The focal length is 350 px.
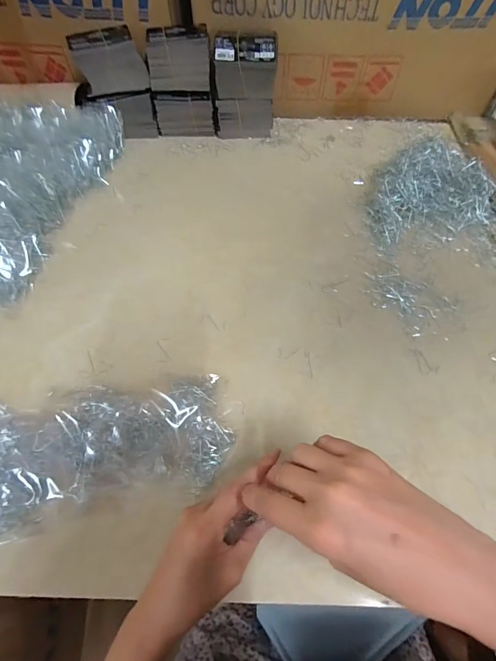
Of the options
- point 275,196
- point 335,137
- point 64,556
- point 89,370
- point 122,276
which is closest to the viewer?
point 64,556

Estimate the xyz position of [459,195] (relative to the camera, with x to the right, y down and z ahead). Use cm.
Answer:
(33.2, -21.1, 53.5)

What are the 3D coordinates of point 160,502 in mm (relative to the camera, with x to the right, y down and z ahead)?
(-80, 160, 321)

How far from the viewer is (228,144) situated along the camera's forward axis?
655mm

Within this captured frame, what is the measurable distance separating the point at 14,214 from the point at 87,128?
21.8 cm

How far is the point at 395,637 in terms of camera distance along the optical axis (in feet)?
1.07

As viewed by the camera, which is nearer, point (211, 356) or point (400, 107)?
point (211, 356)

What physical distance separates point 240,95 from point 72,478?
24.79 inches

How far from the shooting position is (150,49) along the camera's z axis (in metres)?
0.57

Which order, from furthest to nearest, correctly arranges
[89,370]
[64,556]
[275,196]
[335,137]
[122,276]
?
[335,137], [275,196], [122,276], [89,370], [64,556]

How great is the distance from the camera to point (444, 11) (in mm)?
566

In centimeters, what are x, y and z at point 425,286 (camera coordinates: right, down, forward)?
(24.6, -6.0, 47.2)

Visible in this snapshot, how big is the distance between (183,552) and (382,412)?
0.24 metres

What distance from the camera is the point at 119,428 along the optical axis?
34.4 cm

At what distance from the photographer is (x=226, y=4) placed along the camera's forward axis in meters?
0.57

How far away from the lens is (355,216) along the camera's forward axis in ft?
1.80

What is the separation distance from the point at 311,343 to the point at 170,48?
0.54m

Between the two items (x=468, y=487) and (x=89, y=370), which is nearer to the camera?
(x=468, y=487)

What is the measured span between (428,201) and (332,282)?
8.90 inches

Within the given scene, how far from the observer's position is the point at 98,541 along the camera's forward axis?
31.4 cm

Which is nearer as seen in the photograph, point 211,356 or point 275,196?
point 211,356

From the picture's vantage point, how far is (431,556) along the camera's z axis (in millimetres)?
179

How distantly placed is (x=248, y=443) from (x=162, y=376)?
0.394 ft
